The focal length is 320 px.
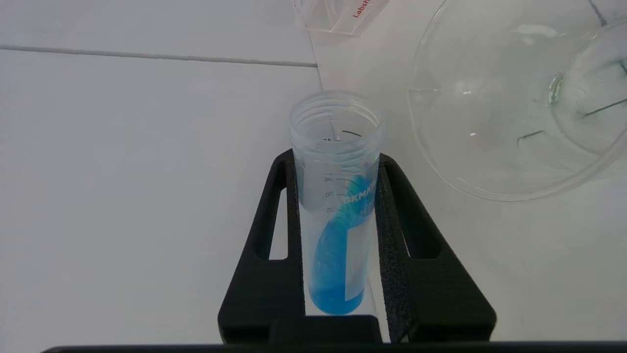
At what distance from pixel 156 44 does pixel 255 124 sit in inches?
5.55

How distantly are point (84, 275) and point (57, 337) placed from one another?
50 millimetres

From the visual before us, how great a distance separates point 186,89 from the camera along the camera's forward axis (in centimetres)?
35.6

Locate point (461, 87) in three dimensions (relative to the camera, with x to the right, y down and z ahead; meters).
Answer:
(0.110, -0.063, 0.229)

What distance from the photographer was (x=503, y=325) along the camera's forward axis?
23.9cm

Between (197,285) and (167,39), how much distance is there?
0.273 metres

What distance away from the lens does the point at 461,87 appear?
22.9cm

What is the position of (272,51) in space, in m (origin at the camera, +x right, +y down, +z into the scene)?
(-0.049, -0.159, 0.409)

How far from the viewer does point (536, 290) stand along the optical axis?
21.4cm

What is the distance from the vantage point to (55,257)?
0.274 m

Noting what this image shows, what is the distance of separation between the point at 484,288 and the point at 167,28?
0.416 metres

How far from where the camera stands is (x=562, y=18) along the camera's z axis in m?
0.184

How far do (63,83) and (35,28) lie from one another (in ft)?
0.203

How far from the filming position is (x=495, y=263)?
240 millimetres

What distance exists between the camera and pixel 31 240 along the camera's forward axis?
0.889 ft

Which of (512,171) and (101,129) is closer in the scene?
(512,171)

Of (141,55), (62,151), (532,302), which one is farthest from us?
(141,55)

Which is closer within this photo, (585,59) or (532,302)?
(585,59)

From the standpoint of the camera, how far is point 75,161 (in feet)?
0.968

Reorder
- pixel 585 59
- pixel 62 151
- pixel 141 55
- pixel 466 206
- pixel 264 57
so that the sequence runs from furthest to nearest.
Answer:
pixel 264 57, pixel 141 55, pixel 62 151, pixel 466 206, pixel 585 59

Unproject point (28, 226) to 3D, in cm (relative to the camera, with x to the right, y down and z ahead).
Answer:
(-24.6, 4.5, 27.2)

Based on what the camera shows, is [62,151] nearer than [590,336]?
No

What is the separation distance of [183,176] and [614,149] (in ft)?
1.095
